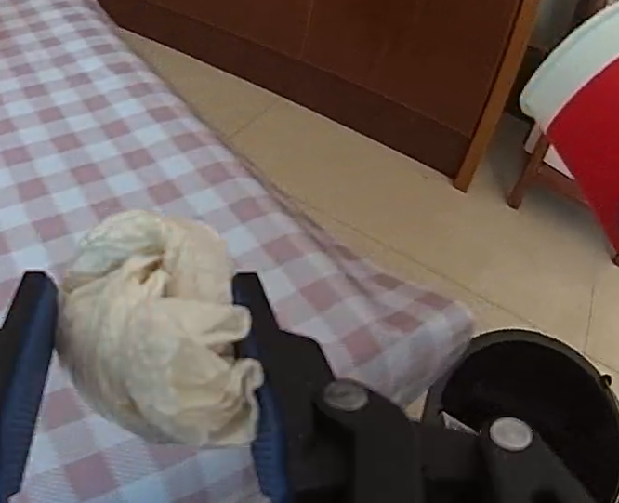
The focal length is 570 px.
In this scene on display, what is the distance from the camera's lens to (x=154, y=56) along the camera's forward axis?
1220mm

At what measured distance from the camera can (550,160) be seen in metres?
1.056

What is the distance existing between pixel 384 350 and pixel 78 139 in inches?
7.45

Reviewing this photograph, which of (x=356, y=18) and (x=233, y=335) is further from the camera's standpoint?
(x=356, y=18)

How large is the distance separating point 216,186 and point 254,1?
940 millimetres

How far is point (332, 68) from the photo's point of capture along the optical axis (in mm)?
1103

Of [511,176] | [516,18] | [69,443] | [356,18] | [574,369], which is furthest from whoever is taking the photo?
[511,176]

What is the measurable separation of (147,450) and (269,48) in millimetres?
1079

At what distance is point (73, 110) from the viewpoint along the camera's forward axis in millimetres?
295

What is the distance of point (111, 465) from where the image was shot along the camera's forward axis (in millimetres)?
173

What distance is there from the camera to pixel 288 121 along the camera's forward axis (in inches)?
45.31

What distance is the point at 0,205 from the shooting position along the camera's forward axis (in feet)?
0.772

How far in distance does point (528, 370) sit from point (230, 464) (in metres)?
0.478

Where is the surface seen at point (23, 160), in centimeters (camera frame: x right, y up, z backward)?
(-14.4, 4.4, -25.9)

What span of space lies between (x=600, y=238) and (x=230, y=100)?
867 millimetres

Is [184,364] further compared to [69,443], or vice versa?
[69,443]

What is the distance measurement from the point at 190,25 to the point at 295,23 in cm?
27.6

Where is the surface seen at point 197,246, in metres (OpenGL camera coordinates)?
(-0.022, 0.001, -0.110)

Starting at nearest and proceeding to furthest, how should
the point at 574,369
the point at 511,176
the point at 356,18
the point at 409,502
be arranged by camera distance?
the point at 409,502 → the point at 574,369 → the point at 356,18 → the point at 511,176

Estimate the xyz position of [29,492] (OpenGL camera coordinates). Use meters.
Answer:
(-0.083, -0.083, -0.157)

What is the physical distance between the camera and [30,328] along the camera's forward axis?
0.087 m

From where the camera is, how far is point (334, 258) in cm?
27.5
